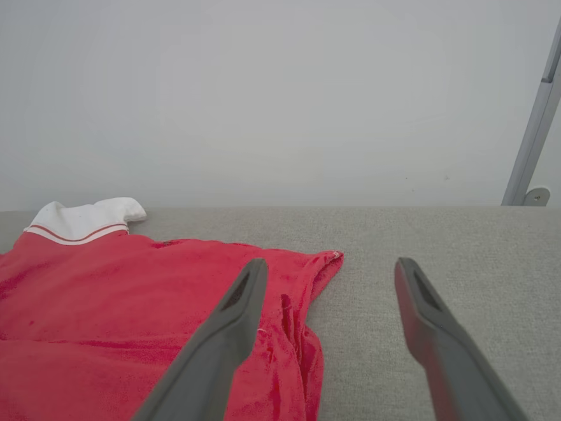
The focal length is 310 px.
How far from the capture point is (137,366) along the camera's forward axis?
0.240 m

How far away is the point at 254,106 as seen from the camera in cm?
49.6

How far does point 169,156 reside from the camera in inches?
22.95

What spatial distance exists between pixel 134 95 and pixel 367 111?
1.190ft

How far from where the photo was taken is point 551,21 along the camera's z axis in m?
0.345

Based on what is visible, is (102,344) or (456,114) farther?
(456,114)

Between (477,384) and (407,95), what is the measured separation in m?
0.453

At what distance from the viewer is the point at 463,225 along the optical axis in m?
0.323

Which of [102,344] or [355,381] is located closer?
[355,381]

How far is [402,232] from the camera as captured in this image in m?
0.327

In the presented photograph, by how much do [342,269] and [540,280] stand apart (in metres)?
0.178

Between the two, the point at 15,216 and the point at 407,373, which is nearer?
the point at 407,373

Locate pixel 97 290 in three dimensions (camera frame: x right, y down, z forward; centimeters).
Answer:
(-17.0, 7.6, 31.8)

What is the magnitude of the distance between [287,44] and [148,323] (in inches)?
14.64

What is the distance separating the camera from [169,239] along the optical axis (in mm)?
382

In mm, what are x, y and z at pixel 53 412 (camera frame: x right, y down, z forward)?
(-149, 133, 221)

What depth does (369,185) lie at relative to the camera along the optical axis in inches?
21.41
